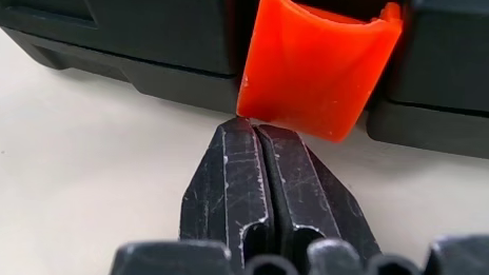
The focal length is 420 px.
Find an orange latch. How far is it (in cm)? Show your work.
Position in the image: (318, 66)
Opposite edges: (250, 41), (381, 77)
Size in pixels = sqrt((381 - 250)^2 + (77 - 41)^2) = 136 px
Physical size: about 2.6 cm
Distance = focal length * physical size / size in pixels = 420 * 2.6 / 136 = 8.0 cm
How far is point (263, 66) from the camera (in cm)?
8.4
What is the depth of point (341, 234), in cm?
6.1
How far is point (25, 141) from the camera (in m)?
0.14
